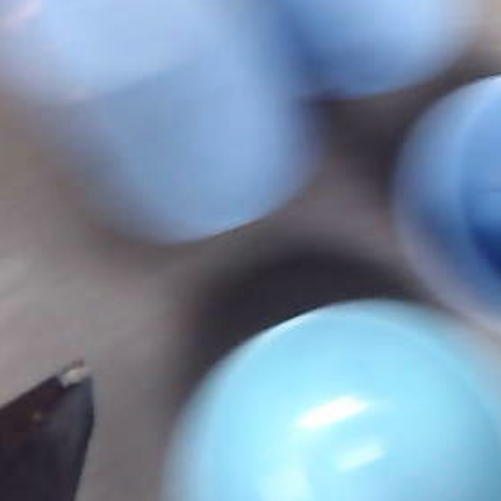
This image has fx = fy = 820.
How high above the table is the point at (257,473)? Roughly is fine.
~19 millimeters.
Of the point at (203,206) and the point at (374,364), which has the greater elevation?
The point at (203,206).
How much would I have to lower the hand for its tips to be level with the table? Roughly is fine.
~226 millimeters.
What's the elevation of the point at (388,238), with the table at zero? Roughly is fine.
~0 millimeters.
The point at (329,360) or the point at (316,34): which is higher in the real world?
The point at (316,34).
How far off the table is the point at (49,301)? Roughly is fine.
~0 millimeters.
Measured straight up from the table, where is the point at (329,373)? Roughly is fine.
~20 millimeters.
